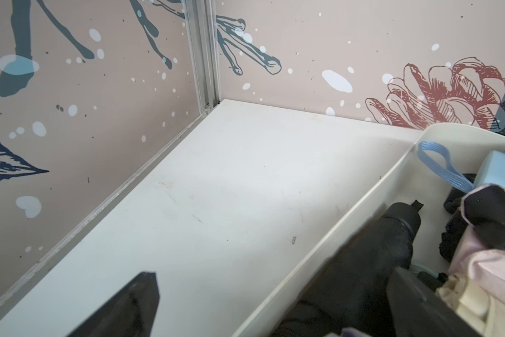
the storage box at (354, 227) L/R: Right.
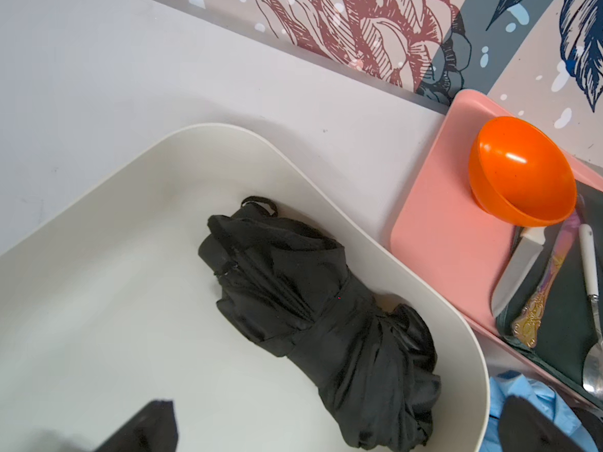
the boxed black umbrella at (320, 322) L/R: Left.
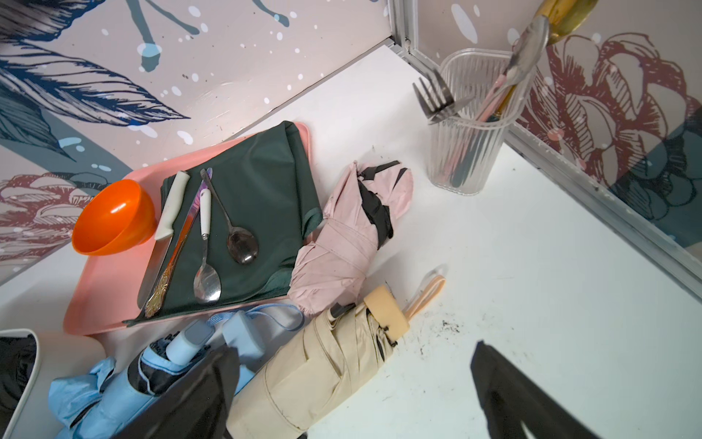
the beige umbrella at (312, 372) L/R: Left.
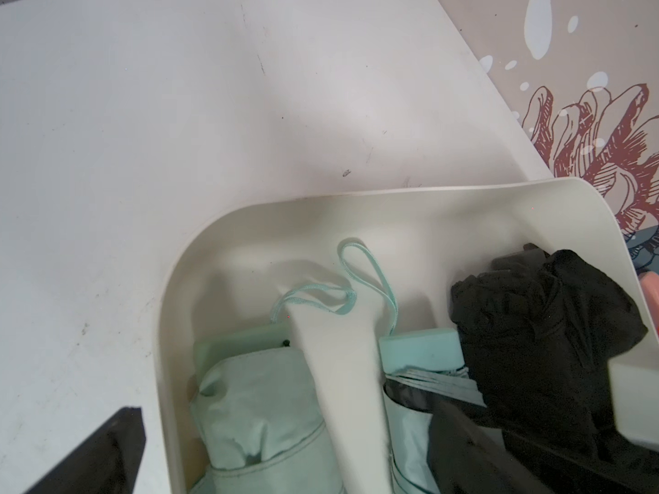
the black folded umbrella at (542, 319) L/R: Right.
